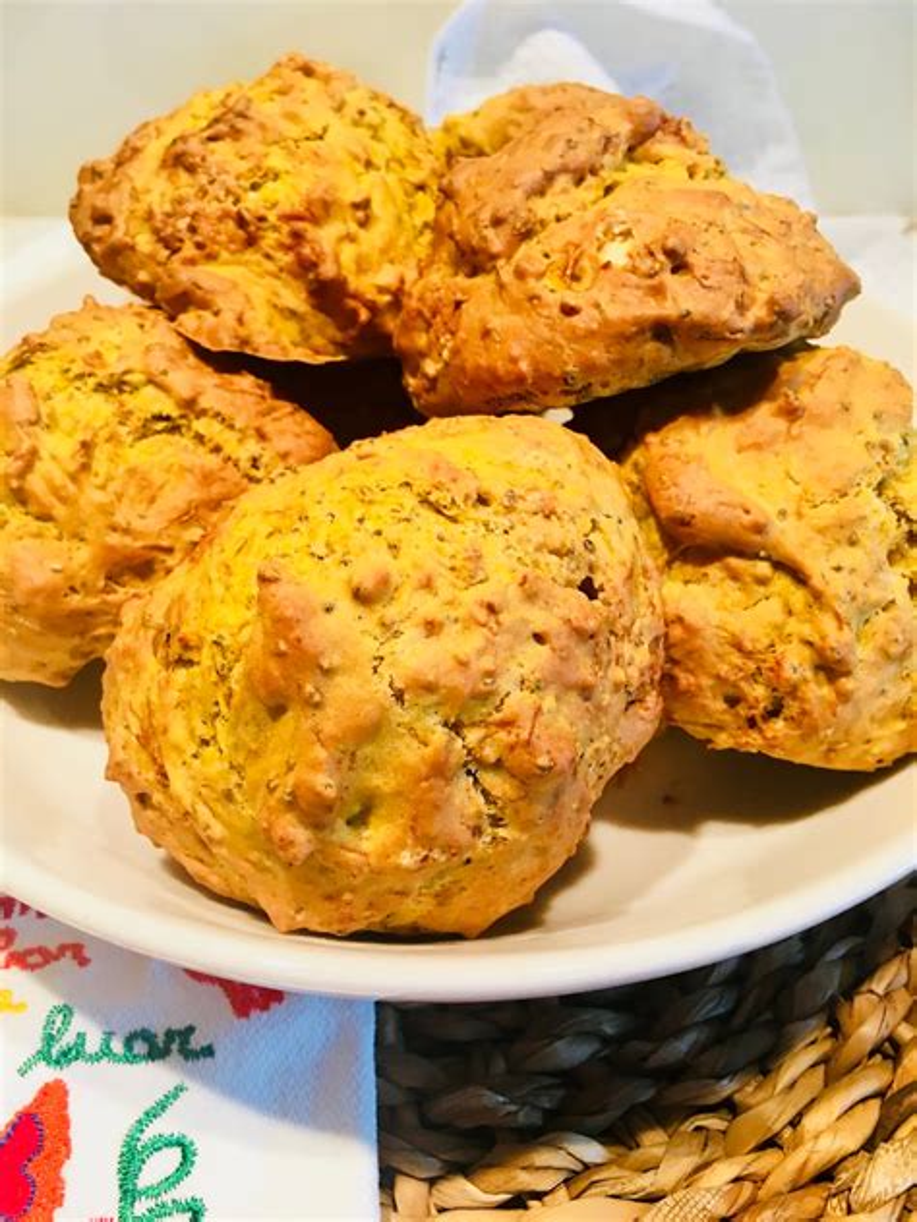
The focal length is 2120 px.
Q: i need the depth for the golden-brown scone at pixel (395, 681)
Use cm.
A: Around 28.6 cm
Q: Work out which of the spot at (343, 793) and the spot at (252, 428) is closer to the camera.
A: The spot at (343, 793)
Q: Estimate the camera's range to the spot at (699, 807). Use cm.
A: Around 34.4 cm
Q: Along the viewing direction, how far away is the spot at (293, 780) (cm)?
A: Around 28.6 cm
Q: Quick check: how far is the spot at (293, 780) from the golden-brown scone at pixel (395, 681) (cm)?
A: Around 1.9 cm
Q: What's the distance between the spot at (252, 428) and the spot at (699, 807) (cm)?
A: Around 9.5 cm
